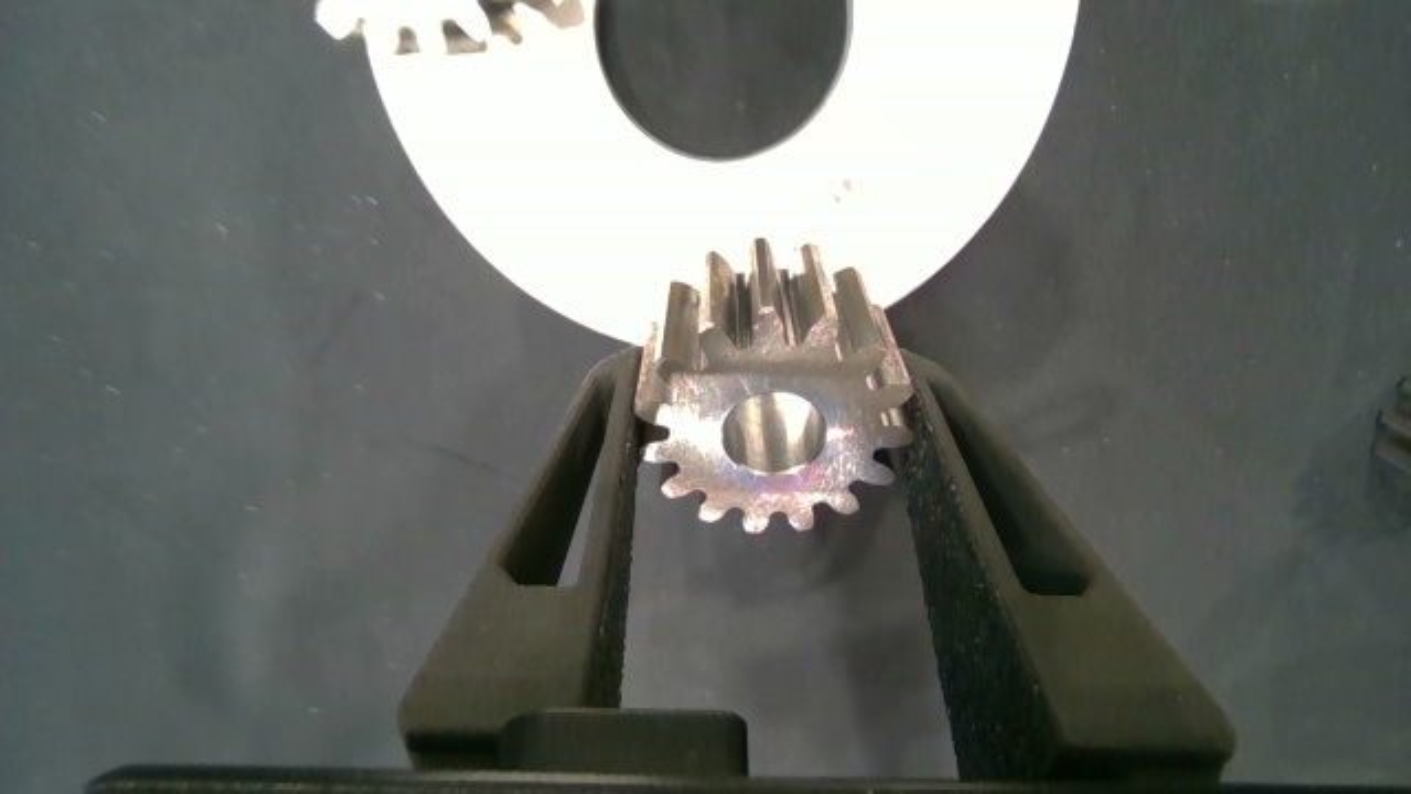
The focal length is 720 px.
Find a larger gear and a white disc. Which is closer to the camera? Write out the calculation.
Larger gear: at (772, 384), depth ≈ 10.0 cm
White disc: at (589, 210), depth ≈ 15.4 cm
Compare the depths: 10.0 < 15.4
Answer: larger gear
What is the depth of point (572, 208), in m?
0.154
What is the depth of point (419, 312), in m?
0.168
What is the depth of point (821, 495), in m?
0.111
